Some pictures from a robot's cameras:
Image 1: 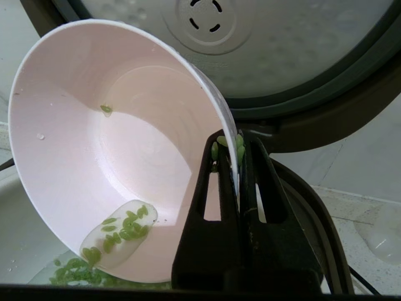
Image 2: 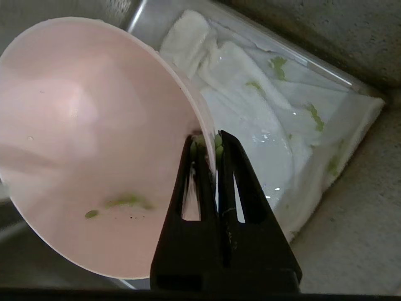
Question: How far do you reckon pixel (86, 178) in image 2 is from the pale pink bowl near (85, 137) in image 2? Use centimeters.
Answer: 2.9

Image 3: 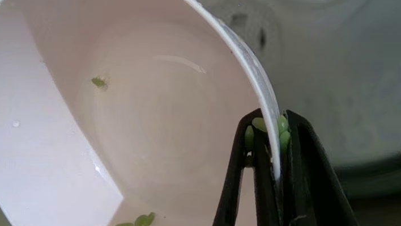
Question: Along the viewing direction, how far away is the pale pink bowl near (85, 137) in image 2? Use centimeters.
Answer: 18.7

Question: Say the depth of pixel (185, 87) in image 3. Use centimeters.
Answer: 17.0

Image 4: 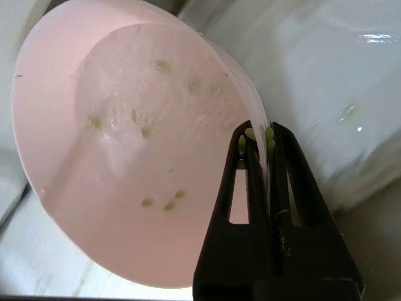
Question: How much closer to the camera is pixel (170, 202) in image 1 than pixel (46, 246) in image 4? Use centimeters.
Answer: 19.5

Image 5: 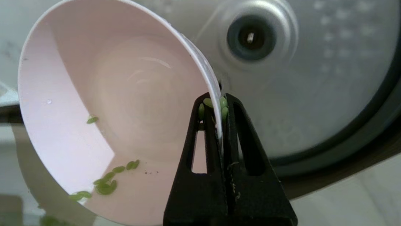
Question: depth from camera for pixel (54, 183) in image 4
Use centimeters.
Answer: 19.0

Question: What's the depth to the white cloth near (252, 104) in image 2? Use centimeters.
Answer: 39.9

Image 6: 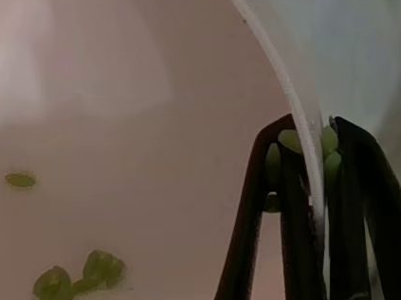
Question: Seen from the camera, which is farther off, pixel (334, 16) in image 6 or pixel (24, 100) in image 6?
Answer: pixel (334, 16) in image 6

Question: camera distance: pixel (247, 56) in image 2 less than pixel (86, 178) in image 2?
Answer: nope

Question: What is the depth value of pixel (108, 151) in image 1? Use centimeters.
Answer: 18.9

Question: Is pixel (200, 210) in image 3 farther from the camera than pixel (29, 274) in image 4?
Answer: nope

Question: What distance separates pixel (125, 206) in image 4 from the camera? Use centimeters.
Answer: 20.2

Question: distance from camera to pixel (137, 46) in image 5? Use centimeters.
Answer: 15.9

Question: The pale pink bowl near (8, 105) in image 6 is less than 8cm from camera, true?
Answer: nope

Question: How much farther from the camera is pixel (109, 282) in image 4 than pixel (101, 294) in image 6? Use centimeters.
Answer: 16.7

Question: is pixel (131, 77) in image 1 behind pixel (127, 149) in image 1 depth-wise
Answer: nope

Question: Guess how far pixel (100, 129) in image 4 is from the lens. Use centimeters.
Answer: 20.0

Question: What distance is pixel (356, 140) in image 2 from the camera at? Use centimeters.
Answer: 37.7

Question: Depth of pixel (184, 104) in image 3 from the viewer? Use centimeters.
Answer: 17.3

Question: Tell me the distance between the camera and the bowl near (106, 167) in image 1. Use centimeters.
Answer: 19.1

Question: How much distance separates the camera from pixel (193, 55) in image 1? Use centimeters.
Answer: 19.8

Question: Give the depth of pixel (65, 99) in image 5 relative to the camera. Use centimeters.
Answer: 16.6

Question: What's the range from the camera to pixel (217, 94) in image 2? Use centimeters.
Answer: 40.3

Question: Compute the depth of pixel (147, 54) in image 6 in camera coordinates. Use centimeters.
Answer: 17.0

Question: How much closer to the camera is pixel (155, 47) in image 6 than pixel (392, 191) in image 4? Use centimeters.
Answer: 17.2

